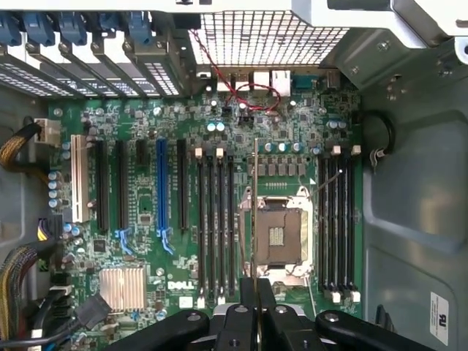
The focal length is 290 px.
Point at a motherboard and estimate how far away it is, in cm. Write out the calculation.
Position in the image: (150, 186)
Edges: (63, 226), (361, 200)
Size in pixels = √((361 − 63)² + (226 − 200)²) = 299 px
Real size ≈ 30.8 cm
Distance = focal length × real size ÷ size in pixels = 290 × 30.8 ÷ 299 = 29.9 cm
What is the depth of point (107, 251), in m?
0.297
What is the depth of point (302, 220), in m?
0.301
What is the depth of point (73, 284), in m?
0.296
